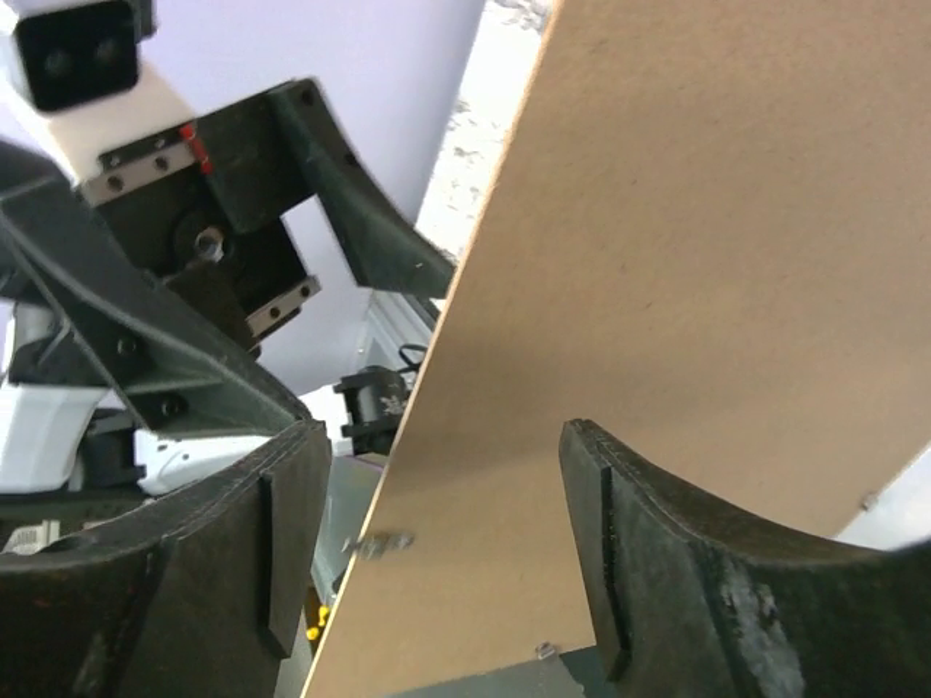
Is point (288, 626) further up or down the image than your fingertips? down
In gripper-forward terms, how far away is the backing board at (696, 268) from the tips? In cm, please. 4 centimeters
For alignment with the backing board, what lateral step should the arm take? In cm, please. 7 centimeters right
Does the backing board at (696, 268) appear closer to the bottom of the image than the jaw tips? no
